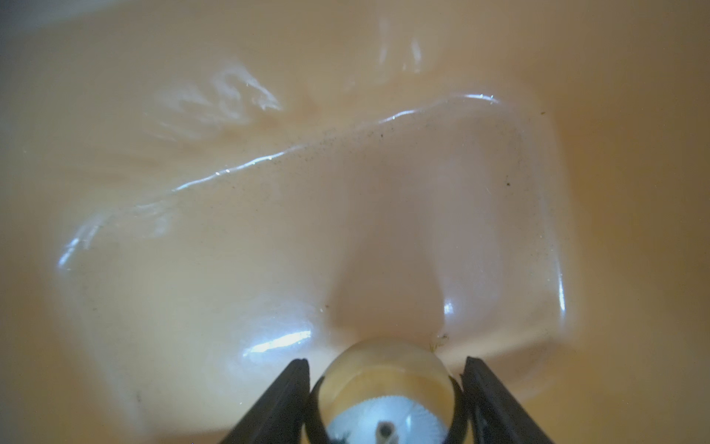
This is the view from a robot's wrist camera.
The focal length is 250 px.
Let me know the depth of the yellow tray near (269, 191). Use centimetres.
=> 10.5cm or so.
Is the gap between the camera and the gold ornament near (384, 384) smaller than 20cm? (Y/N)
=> Y
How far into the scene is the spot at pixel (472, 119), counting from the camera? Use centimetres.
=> Estimated at 10.4cm.
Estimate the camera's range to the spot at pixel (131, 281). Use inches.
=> 4.3in.
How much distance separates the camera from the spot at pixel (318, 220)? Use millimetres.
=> It's roughly 108mm from the lens.
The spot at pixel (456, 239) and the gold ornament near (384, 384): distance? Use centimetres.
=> Around 6.5cm, point to point.
